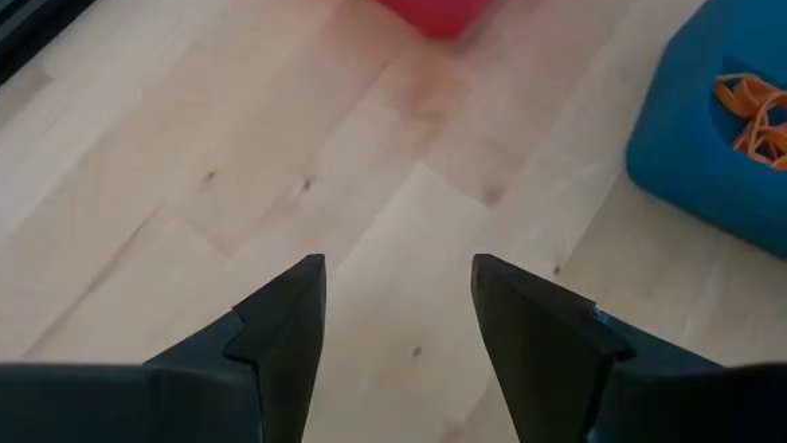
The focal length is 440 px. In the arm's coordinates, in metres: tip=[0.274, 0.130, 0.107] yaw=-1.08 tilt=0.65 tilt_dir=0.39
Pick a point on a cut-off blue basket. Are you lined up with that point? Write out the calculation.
Cut-off blue basket: pixel (686, 167)
Where the gripper would land if lowered straight down: (365, 311)
Gap right in the image ≈ 0.148 m
Gap up in the image ≈ 0.063 m
Image right, in the arm's axes = (cos(yaw), sin(yaw)) = (cos(-1.08), sin(-1.08)) = (0.471, -0.882)
Image up, in the arm's axes = (-sin(yaw), cos(yaw)) = (0.882, 0.471)
Move = gap right · image right + gap up · image up = 0.148 · (0.471, -0.882) + 0.063 · (0.882, 0.471) = (0.125, -0.101) m
Target = tip + move = (0.274, 0.130) + (0.125, -0.101) = (0.399, 0.029) m
Distance to move = √(0.125² + (-0.101)²) = 0.161 m
Lined up (within 0.02 m)? 0.161 ≥ 0.02, so no
